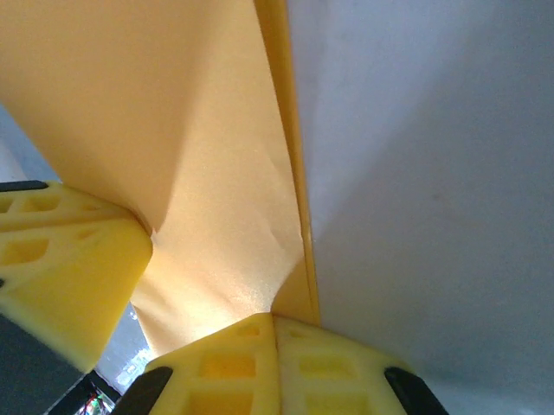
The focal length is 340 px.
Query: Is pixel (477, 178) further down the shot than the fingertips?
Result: No.
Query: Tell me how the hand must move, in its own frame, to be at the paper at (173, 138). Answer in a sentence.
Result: The move that takes the tool tip to the paper at (173, 138), in its own frame, is 24 mm left, 52 mm up and 4 mm forward.
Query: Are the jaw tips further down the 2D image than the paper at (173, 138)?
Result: Yes.
